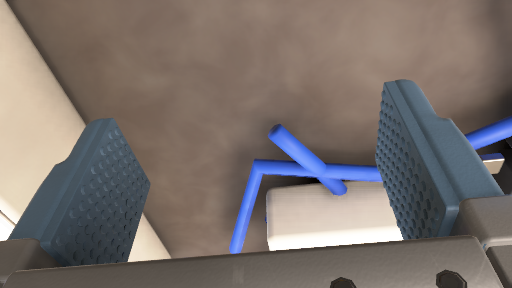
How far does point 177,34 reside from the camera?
0.862 feet

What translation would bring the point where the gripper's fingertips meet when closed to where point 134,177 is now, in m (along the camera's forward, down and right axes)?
(0.003, 0.015, -0.046)

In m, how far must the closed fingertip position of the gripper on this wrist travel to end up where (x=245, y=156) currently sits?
0.223

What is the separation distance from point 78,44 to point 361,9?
21.9 cm

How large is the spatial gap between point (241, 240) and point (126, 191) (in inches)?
11.03

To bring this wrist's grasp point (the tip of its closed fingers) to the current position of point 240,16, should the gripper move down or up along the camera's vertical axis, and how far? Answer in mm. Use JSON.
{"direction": "up", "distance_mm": 93}

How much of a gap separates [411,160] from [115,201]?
0.096 m

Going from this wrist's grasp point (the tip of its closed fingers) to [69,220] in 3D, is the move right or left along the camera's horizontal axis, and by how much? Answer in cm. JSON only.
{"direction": "left", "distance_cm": 5.0}

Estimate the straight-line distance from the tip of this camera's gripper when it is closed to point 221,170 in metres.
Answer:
0.241

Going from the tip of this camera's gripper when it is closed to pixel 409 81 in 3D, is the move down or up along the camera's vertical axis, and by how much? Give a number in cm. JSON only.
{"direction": "up", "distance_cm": 1.8}

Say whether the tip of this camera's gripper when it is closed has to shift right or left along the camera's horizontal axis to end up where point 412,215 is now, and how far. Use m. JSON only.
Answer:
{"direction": "right", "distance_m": 0.046}

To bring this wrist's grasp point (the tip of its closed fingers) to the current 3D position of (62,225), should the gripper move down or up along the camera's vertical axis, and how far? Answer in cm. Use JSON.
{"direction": "down", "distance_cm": 2.4}

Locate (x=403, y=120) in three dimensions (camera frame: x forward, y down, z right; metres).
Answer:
(0.098, -0.007, 0.042)

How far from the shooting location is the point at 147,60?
278 millimetres

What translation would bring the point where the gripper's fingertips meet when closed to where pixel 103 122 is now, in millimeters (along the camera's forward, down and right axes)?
(-9, -6, -53)

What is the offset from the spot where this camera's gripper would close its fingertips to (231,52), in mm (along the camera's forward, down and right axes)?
(142, -71, -18)

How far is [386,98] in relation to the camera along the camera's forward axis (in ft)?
0.367

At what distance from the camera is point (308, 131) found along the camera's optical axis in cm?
33.0

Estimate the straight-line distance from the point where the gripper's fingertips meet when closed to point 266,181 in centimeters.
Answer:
25.3

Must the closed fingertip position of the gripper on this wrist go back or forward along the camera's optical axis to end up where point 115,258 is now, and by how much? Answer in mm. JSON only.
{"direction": "back", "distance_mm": 18}
